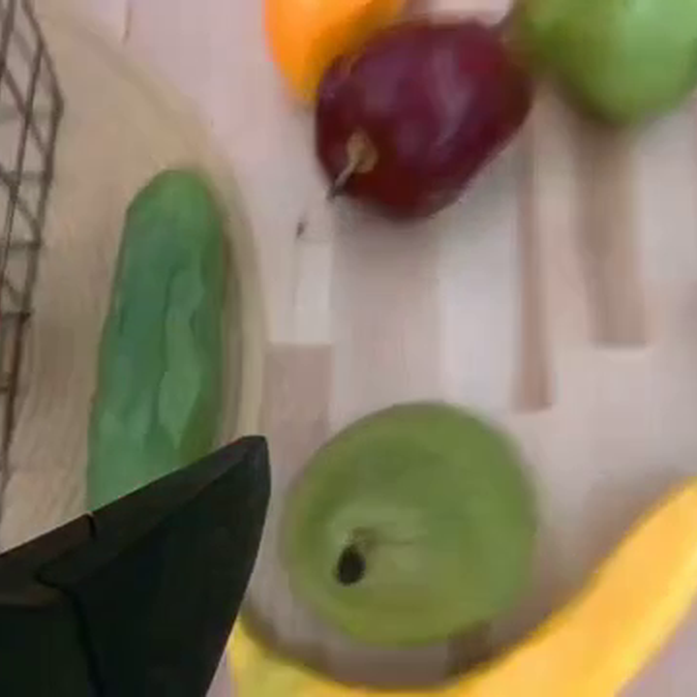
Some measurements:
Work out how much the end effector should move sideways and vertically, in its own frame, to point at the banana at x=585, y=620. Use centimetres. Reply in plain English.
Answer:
You'd move 3.8 cm right and 9.2 cm down.
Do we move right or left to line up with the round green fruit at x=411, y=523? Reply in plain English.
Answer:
The round green fruit at x=411, y=523? left.
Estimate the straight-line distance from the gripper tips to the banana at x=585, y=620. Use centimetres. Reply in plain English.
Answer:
roughly 11.7 cm
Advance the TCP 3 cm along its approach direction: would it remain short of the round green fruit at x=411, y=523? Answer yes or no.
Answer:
Yes
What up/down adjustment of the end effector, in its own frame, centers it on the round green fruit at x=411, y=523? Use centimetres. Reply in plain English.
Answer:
Estimate: 4.2 cm down.
